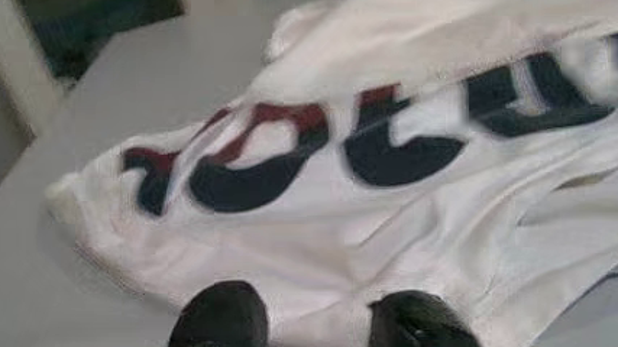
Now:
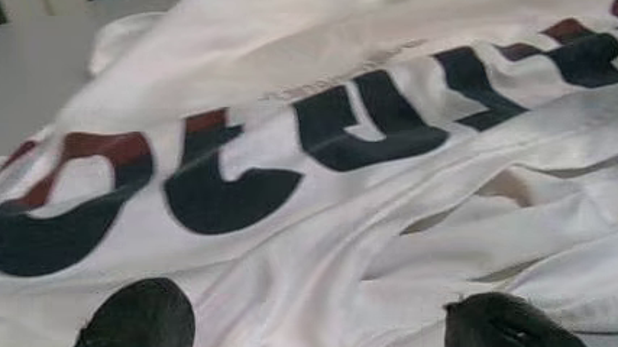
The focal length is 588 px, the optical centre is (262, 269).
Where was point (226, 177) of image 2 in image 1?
[395, 142]
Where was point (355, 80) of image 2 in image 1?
[520, 60]
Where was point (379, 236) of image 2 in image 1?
[537, 191]
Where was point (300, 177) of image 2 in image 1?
[463, 143]
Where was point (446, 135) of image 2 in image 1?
[607, 110]
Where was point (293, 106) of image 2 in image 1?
[459, 83]
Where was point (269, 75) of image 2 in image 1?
[436, 57]
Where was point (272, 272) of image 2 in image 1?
[438, 215]
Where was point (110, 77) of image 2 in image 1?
[291, 57]
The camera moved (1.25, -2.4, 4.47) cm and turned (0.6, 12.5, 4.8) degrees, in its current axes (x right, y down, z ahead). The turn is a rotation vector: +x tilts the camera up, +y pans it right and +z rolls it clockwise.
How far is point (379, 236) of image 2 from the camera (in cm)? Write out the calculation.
In image 1: (537, 191)
Lens distortion: small
Without the rotation = (537, 191) rotated by (-0.6, -12.5, -4.8) degrees = (386, 187)
Shift in y = 187 - 236 = -49 px
Pixels from centre = 187 - 269 = -82 px
Depth = (focal length × move down - pixels from centre × move ahead) / shift = (588 × (-2.4) - (-82) × 4.47) / (-49) = (-1411.2 - (-366.54)) / (-49) = -1044.66 / (-49) = 21.3 cm
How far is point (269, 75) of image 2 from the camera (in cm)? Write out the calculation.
In image 1: (436, 57)
Lens distortion: small
Without the rotation = (436, 57) rotated by (-0.6, -12.5, -4.8) degrees = (286, 63)
Shift in x = 286 - 269 = 17 px
Pixels from centre = 286 - 262 = 24 px
Depth = (focal length × move right - pixels from centre × move ahead) / shift = (588 × 1.25 - 24 × 4.47) / 17 = (735 - 107.28) / 17 = 627.72 / 17 = 36.9 cm
